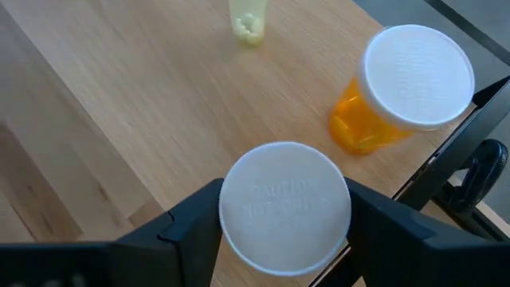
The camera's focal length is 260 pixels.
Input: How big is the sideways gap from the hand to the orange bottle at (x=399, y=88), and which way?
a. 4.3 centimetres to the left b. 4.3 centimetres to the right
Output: b
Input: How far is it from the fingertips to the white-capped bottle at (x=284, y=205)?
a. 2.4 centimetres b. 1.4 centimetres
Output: a
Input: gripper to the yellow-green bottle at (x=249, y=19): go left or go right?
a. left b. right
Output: a
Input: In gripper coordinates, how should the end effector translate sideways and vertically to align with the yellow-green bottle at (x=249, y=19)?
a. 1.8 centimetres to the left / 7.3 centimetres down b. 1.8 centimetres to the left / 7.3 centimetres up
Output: b
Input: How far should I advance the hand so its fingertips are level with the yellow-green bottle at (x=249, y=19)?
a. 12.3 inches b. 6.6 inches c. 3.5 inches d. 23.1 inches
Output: c
